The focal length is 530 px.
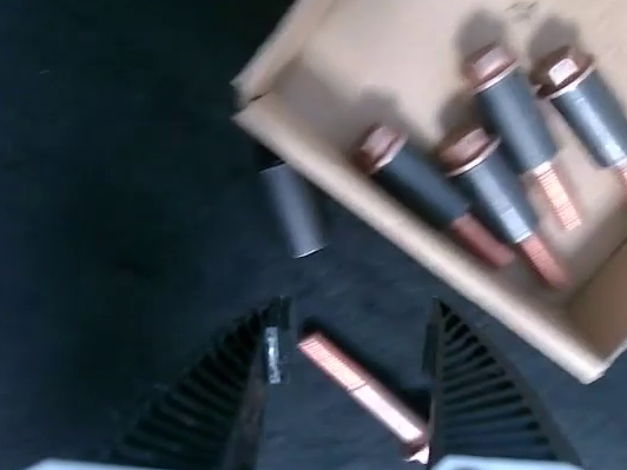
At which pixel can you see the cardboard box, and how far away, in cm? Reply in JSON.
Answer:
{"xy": [335, 26], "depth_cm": 19.6}

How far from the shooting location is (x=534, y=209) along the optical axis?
21.2cm

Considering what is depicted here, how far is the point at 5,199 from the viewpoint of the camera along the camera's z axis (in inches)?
8.19

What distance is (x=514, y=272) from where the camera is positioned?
22.1 cm

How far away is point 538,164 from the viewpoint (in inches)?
8.08

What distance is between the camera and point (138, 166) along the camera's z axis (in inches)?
8.12

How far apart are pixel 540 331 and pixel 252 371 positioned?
119 millimetres

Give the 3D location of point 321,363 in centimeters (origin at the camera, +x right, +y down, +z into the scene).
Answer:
(0.3, 5.5, 22.7)

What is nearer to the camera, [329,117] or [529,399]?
[529,399]

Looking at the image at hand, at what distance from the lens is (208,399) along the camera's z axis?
100 millimetres

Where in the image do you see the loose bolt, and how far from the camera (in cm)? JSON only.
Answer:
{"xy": [360, 388], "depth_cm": 22.9}

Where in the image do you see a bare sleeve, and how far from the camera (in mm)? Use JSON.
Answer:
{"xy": [292, 210], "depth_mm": 199}

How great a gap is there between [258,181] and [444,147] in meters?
0.07

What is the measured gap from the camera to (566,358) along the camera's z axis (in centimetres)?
19.1

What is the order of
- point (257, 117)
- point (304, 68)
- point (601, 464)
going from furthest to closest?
point (601, 464) → point (304, 68) → point (257, 117)

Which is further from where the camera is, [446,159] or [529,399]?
[446,159]

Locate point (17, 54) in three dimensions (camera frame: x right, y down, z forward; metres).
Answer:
(-0.107, -0.065, 0.195)

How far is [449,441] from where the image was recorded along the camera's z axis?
0.09 metres

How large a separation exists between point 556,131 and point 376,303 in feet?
0.33

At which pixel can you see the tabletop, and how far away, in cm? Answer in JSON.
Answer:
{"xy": [86, 134], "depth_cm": 20.2}
